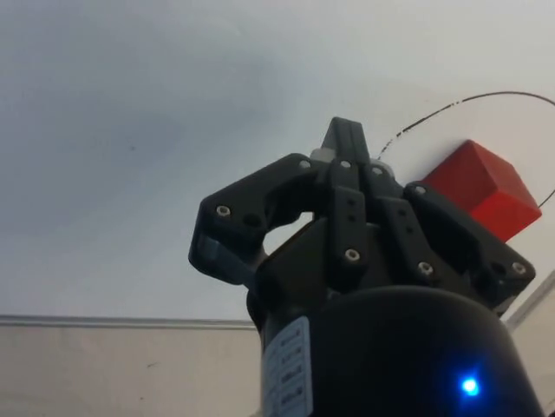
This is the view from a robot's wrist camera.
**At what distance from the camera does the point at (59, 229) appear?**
The camera is separated from the point at (59, 229) by 386 mm.

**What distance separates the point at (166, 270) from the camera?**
From the lens, the point at (166, 270) is about 437 mm away.

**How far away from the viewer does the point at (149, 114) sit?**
Looking through the camera, the point at (149, 114) is about 323 mm away.

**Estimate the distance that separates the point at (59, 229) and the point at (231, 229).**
A string stretched from the point at (59, 229) to the point at (231, 229) would measure 280 mm.

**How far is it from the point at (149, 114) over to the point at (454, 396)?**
Straight-line distance, the point at (149, 114) to the point at (454, 396): 269 mm.

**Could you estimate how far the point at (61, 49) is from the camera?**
Relative to the camera, the point at (61, 49) sits at a depth of 287 mm.

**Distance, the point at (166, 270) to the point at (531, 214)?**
From the point at (166, 270) to the point at (531, 214) it is 276 mm.

